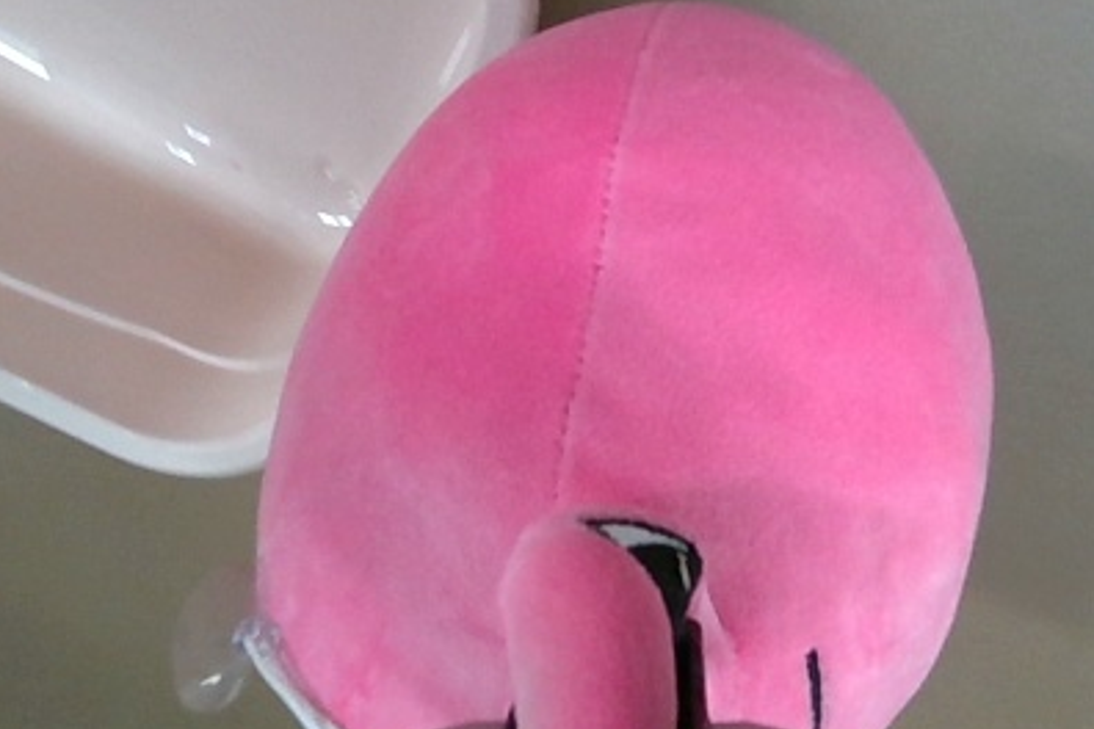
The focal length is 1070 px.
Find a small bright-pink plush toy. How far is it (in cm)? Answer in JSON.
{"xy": [650, 296], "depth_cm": 17.5}
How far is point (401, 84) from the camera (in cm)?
43.3
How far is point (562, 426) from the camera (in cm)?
16.6
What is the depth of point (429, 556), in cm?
16.8
